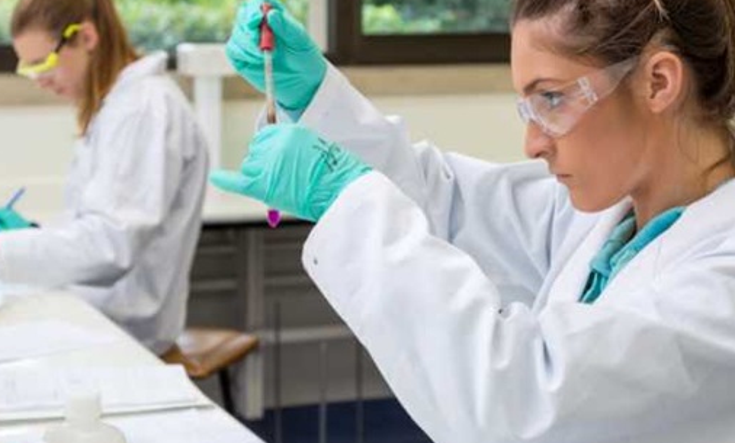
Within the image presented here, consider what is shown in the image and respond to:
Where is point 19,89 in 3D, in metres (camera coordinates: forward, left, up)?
(4.01, 1.01, 0.38)

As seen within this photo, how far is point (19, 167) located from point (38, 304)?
1432mm

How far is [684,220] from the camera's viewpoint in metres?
1.38

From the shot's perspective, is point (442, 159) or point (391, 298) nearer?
point (391, 298)

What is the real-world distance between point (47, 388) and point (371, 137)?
620 millimetres

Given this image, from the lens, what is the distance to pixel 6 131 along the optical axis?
3.99 metres

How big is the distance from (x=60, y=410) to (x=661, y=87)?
0.98 metres

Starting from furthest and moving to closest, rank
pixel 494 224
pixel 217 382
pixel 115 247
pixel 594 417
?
1. pixel 217 382
2. pixel 115 247
3. pixel 494 224
4. pixel 594 417

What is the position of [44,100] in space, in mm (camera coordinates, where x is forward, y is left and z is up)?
(4041, 943, 352)

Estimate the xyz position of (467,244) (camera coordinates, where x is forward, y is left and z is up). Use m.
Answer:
(1.84, -0.13, -0.03)

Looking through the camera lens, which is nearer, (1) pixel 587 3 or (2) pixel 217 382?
(1) pixel 587 3

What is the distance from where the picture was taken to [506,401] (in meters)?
1.23

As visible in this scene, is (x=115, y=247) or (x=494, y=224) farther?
(x=115, y=247)

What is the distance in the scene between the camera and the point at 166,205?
2990 mm

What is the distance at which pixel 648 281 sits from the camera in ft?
4.43

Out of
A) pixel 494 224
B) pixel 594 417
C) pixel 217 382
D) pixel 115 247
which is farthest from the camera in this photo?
pixel 217 382

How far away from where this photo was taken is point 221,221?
365 cm

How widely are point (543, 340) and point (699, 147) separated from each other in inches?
11.8

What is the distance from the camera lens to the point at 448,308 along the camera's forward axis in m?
1.26

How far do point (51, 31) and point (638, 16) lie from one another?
1.92m

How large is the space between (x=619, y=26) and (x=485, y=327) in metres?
0.33

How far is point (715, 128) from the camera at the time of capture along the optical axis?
1.42m

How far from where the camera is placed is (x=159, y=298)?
303 centimetres
